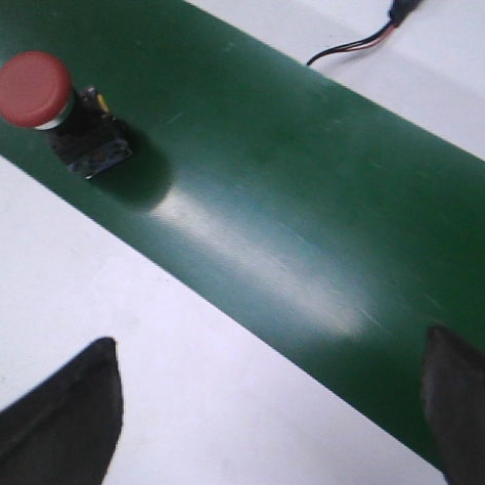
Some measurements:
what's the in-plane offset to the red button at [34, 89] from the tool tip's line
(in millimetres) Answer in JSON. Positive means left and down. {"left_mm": 99, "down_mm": -53}
